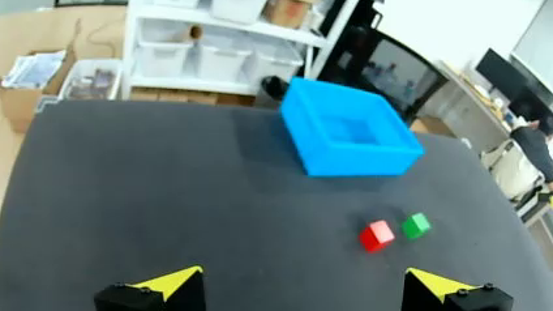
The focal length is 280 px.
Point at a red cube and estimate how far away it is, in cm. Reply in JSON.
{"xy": [377, 235], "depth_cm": 34.7}
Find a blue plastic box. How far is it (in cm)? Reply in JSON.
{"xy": [348, 132], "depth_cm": 54.2}
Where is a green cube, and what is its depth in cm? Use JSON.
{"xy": [415, 226], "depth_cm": 40.0}
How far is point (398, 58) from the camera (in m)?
1.15
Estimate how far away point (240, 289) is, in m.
0.25
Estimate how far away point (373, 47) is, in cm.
117.6
